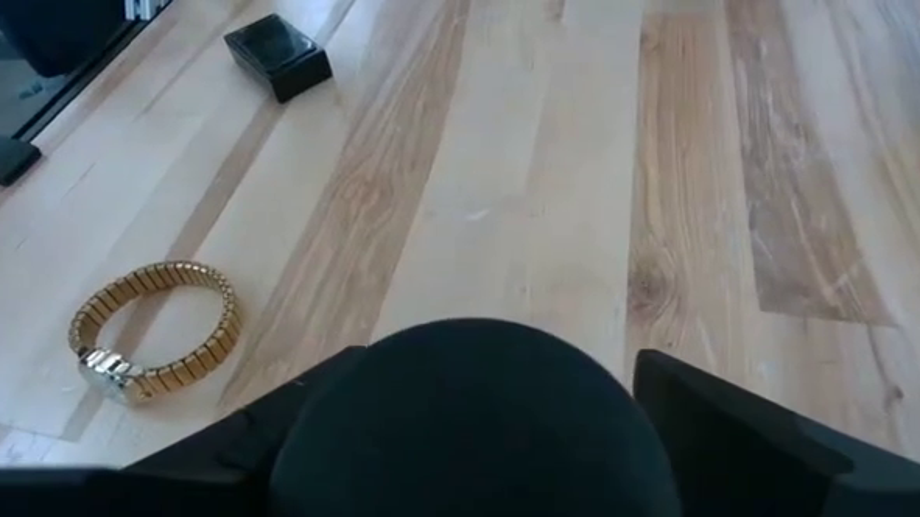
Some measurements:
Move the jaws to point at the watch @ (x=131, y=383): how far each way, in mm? left by 117 mm, down by 32 mm
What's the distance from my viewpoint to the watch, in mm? 164 mm
